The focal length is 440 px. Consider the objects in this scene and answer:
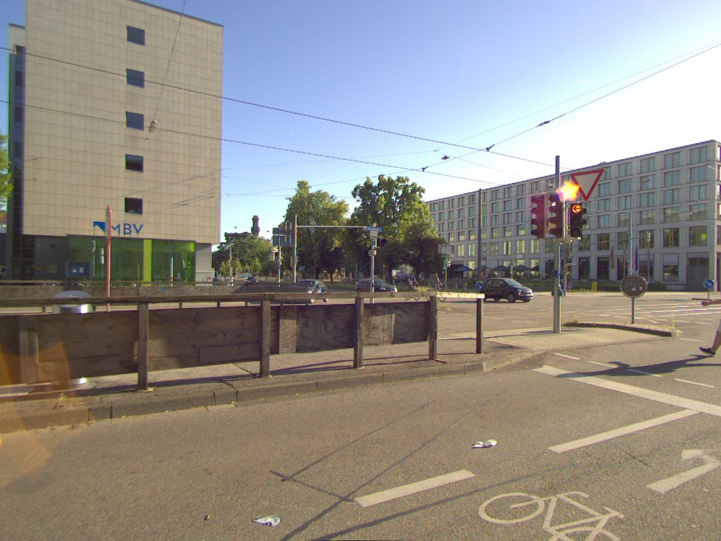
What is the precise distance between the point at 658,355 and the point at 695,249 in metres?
80.1

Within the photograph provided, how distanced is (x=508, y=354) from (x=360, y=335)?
2962mm

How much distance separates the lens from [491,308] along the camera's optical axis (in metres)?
19.5

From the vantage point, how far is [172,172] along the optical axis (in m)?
37.1

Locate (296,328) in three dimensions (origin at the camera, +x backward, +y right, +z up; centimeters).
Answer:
(-601, -87, -76)

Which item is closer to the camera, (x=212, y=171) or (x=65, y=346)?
(x=65, y=346)

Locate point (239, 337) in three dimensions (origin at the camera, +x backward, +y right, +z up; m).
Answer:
(-5.62, -1.53, -0.82)

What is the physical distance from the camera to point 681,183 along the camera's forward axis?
73.7 m

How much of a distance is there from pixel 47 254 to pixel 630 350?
123ft

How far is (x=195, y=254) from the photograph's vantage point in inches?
1510

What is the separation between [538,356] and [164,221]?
115 feet

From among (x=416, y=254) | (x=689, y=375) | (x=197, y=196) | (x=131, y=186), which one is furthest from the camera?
(x=416, y=254)

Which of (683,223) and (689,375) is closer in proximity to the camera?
(689,375)

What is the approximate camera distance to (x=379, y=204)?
62709mm

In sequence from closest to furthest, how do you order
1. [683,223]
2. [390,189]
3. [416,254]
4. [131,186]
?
[131,186] < [416,254] < [390,189] < [683,223]

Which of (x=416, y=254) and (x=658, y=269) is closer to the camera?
(x=416, y=254)

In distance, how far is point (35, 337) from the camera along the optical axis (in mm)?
4514

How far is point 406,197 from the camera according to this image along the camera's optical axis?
223ft

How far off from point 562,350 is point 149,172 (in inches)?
1414

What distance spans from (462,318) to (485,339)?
17.8 feet

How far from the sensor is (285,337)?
232 inches

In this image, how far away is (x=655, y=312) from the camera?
1836 cm

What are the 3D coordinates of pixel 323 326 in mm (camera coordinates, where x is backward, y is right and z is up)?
(-6206, -522, -753)
